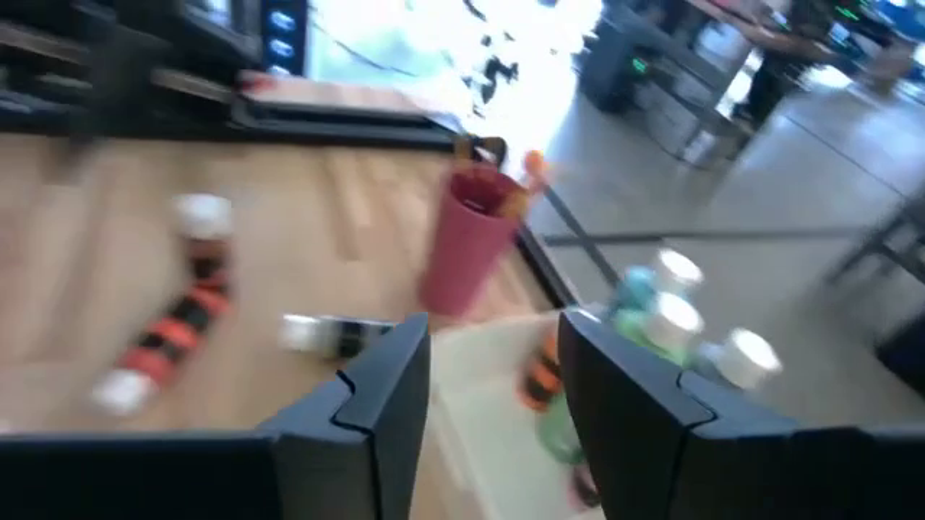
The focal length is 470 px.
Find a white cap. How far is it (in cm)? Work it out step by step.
Location: (123, 390)
Endpoints: (107, 374), (139, 406)
Size in pixels = √((139 − 107)² + (406 − 374)²) = 45 px
Physical size ≈ 2.8 cm
Distance = focal length × physical size ÷ size in pixels = 470 × 2.8 ÷ 45 = 29.2 cm
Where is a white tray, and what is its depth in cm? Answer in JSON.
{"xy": [502, 478], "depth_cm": 34.7}
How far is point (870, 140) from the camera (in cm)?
428.3
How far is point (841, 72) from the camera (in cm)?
441.8
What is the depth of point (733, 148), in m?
3.246
